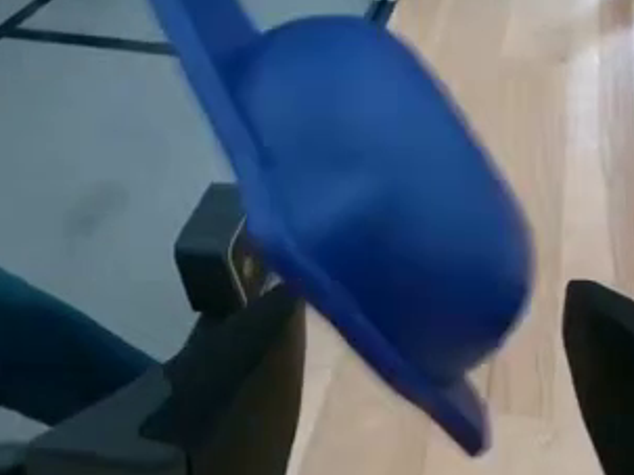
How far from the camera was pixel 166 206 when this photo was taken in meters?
1.72

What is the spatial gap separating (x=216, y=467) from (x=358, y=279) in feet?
0.08

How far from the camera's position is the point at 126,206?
173.3 centimetres

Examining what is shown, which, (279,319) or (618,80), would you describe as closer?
(279,319)

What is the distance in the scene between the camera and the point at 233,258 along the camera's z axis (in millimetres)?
294

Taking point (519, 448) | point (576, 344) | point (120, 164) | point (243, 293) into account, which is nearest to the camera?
point (576, 344)

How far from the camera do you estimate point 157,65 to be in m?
2.22

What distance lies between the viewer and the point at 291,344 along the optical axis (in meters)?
0.09

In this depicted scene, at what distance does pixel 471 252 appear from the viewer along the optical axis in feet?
0.26

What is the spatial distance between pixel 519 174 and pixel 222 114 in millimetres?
331

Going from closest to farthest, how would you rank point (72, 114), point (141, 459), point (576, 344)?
point (141, 459)
point (576, 344)
point (72, 114)

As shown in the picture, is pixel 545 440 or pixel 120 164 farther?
pixel 120 164

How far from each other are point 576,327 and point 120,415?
0.07 m

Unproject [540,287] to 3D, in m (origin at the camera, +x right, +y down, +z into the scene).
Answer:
(0.108, 0.024, 0.320)

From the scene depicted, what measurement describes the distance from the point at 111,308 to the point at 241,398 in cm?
149.8

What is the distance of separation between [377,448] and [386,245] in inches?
8.48

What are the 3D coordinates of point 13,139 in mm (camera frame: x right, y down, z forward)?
(-867, -285, 1993)

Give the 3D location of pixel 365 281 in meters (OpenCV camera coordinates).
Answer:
(0.005, 0.005, 0.076)

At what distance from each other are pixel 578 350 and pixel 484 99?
14.13 inches

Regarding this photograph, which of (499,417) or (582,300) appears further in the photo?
(499,417)

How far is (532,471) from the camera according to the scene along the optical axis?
26.1cm

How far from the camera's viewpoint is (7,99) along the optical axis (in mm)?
2158

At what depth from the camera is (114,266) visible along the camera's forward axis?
5.211ft
